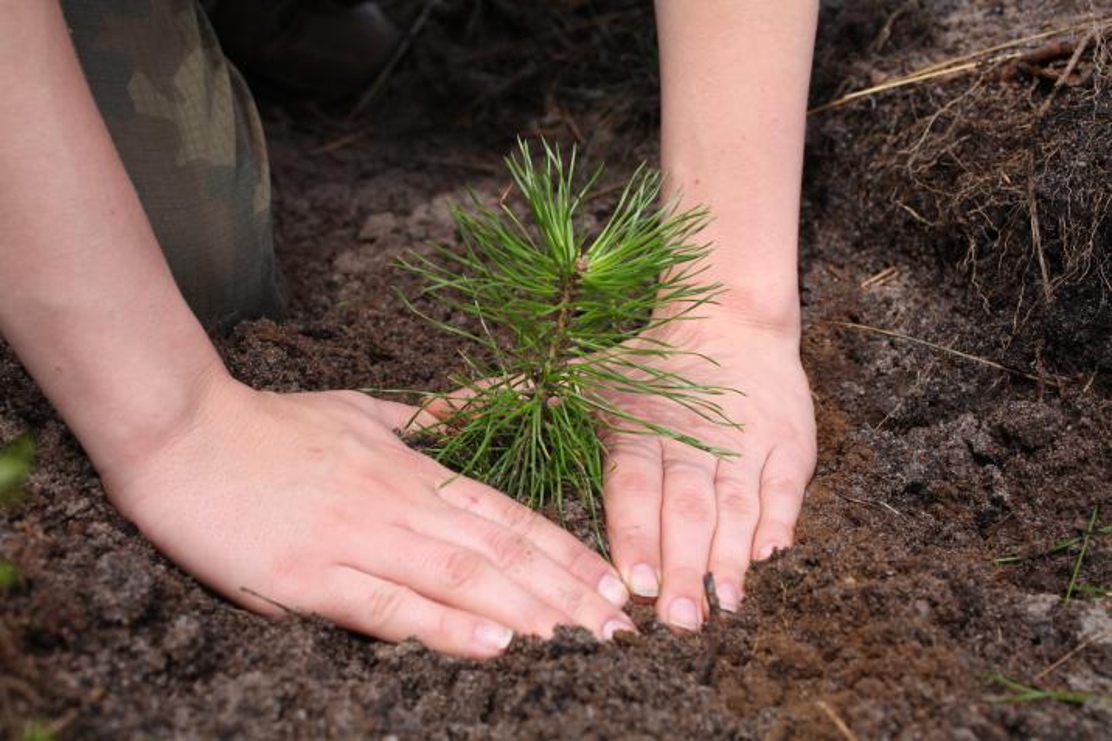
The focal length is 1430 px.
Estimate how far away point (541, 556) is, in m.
0.453
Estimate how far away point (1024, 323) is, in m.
0.541
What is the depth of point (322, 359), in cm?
55.2
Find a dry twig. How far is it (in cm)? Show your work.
Position in the image: (952, 351)
Edges: (828, 320), (1061, 382)
Span in the image = sqrt((1061 - 828)**2 + (382 - 320)**2) = 241 px
Actual span ~ 9.0 cm
Distance from the camera = focal length * actual span / span in the image = 1430 * 9.0 / 241 = 53.4 cm
